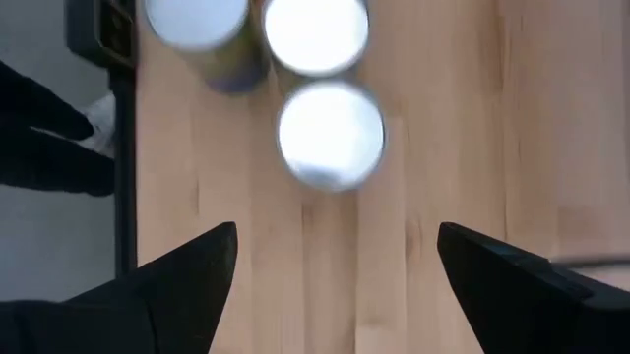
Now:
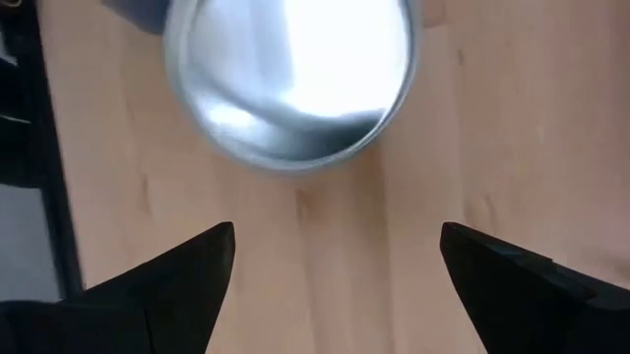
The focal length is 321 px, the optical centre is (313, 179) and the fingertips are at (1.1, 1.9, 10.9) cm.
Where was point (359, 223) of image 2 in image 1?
[341, 230]
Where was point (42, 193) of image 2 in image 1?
[116, 192]
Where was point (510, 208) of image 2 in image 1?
[431, 227]
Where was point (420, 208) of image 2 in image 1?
[379, 223]
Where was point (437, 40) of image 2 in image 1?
[396, 126]
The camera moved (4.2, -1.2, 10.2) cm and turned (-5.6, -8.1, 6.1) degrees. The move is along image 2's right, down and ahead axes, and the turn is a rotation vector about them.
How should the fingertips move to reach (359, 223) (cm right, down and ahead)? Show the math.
Match in image 1: (341, 230)
Lens distortion: small
Corrected for the turn = (341, 230) rotated by (5.6, 8.1, -6.1) degrees = (391, 193)
Disparity in x = 391 - 359 = 32 px
Pixels from centre = 391 - 313 = 78 px
Depth = (focal length * move right - pixels from centre * move ahead) / disparity = (321 * 4.2 - 78 * 10.2) / 32 = (1348.2 - 795.6) / 32 = 552.6 / 32 = 17.3 cm
Right of the camera = (x - centre x) * depth / focal length = (359 - 313) * 17.3 / 321 = 2.5 cm
Down from the camera = (y - centre y) * depth / focal length = (223 - 179) * 17.3 / 321 = 2.4 cm
From the fingertips = (right, down, depth) - fingertips = (2.5, 2.4, 17.3) - (1.1, 1.9, 10.9) = (1.4, 0.5, 6.4) cm
Between the fingers? no
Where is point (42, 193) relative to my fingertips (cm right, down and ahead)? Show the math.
Match in image 1: (116, 192)
Lens distortion: small
Corrected for the turn = (116, 192) rotated by (5.6, 8.1, -6.1) degrees = (175, 178)
Disparity in x = 175 - 42 = 133 px
Pixels from centre = 175 - 313 = -138 px
Depth = (focal length * move right - pixels from centre * move ahead) / disparity = (321 * 4.2 - (-138) * 10.2) / 133 = (1348.2 - (-1407.6)) / 133 = 2755.8 / 133 = 20.7 cm
Right of the camera ~ -17.7 cm
Down from the camera ~ 0.9 cm
From the fingertips = (right, down, depth) - fingertips = (-17.7, 0.9, 20.7) - (1.1, 1.9, 10.9) = (-18.8, -1.0, 9.8) cm
Between the fingers? no
